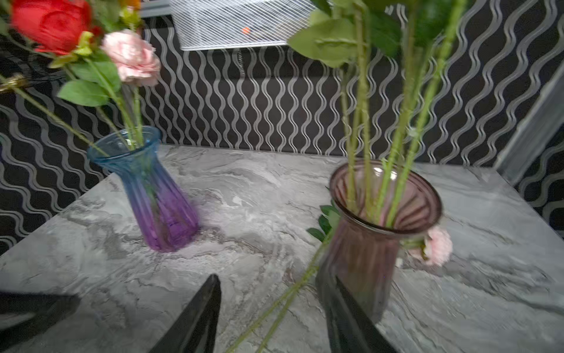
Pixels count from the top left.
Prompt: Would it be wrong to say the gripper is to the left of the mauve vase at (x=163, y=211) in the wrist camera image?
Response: Yes.

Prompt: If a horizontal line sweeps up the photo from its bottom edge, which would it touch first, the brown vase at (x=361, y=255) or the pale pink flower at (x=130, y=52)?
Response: The brown vase.

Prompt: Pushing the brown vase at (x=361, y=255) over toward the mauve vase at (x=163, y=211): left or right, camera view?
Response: Left.

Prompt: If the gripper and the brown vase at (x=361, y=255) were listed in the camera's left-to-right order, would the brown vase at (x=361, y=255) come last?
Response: Yes.

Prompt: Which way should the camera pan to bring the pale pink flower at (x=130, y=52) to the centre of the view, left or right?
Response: Left.

